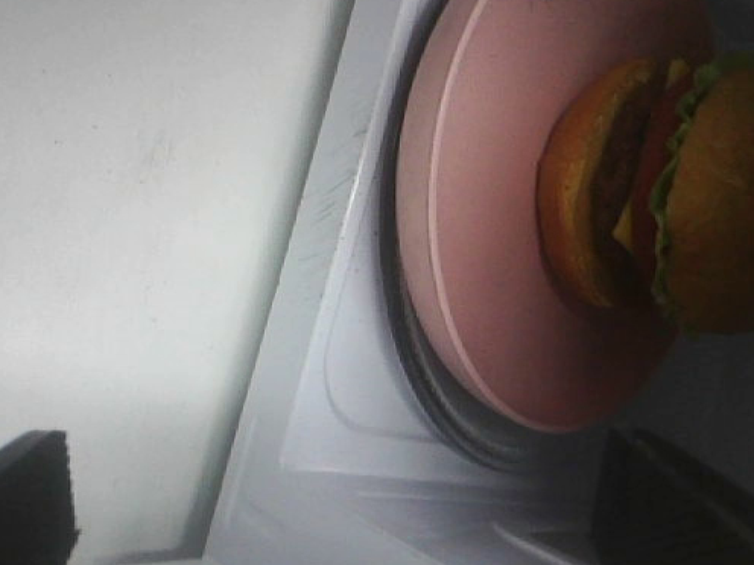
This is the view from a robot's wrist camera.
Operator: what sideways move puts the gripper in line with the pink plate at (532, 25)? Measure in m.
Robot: 0.083 metres to the right or so.
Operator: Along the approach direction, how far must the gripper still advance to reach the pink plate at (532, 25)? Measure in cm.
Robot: About 21.6 centimetres.
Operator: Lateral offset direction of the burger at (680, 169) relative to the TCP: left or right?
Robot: Right!
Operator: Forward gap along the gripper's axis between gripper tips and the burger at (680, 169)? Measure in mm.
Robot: Around 168 millimetres to go.
